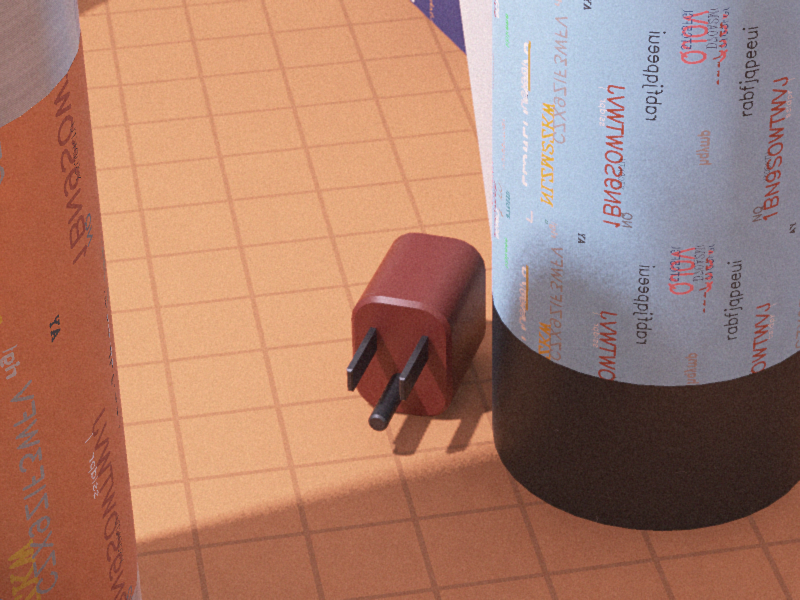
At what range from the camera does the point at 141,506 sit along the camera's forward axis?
21.08 inches

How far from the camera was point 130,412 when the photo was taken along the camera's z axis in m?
0.566

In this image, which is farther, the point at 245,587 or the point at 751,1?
the point at 245,587

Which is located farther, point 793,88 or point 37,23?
point 793,88

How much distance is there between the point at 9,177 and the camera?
0.372 metres

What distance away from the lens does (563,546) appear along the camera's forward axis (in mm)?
520

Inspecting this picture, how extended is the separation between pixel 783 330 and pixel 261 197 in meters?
0.192

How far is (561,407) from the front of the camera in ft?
1.691

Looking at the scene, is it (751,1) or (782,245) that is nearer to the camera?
(751,1)

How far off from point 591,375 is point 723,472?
1.53 inches

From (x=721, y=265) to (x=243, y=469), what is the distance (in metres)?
0.128

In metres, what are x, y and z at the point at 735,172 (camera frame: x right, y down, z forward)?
(0.068, -0.026, 0.474)

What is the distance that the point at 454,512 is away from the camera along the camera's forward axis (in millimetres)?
531

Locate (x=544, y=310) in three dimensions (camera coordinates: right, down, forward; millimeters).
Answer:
(31, 2, 506)

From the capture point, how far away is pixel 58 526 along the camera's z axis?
0.412 metres

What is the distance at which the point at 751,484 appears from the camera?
0.523m

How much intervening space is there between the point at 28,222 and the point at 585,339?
15.9cm
